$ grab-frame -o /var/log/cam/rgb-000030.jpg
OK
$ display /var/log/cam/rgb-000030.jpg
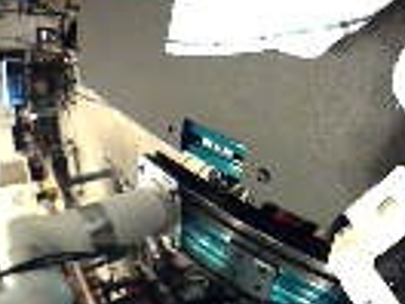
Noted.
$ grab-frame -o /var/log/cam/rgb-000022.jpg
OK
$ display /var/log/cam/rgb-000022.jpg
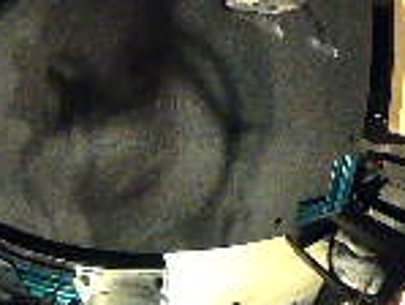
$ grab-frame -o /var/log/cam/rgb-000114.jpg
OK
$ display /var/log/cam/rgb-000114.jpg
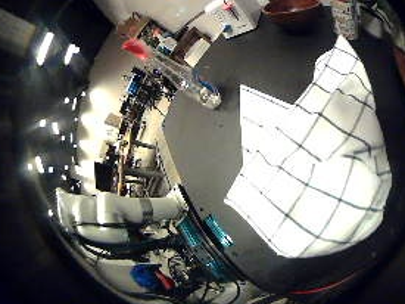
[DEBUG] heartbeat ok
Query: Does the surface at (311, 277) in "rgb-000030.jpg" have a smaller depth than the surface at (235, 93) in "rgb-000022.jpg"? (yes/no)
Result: no
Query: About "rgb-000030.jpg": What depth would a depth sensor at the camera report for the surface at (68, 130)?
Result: 4100mm
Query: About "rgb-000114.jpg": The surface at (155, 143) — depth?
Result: 2714mm
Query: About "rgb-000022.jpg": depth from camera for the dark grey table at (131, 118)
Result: 148mm
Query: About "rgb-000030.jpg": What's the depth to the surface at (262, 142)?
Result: 199mm
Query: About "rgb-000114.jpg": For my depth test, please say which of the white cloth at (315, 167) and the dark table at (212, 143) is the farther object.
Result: the dark table
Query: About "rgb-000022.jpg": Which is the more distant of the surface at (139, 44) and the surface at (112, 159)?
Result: the surface at (112, 159)
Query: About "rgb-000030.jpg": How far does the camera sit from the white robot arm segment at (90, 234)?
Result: 375mm
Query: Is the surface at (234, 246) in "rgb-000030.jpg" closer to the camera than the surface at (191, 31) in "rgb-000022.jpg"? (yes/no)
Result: no
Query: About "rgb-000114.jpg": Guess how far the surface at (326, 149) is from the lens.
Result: 88mm
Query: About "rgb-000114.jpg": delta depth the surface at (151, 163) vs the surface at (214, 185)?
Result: 2450mm
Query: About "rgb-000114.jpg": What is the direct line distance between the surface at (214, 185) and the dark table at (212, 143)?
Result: 104mm
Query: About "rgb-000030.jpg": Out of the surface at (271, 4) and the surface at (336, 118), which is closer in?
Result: the surface at (271, 4)
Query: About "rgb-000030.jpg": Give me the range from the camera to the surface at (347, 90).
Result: 133mm
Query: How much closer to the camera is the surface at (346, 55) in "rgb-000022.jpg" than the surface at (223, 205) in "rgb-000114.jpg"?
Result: 77mm
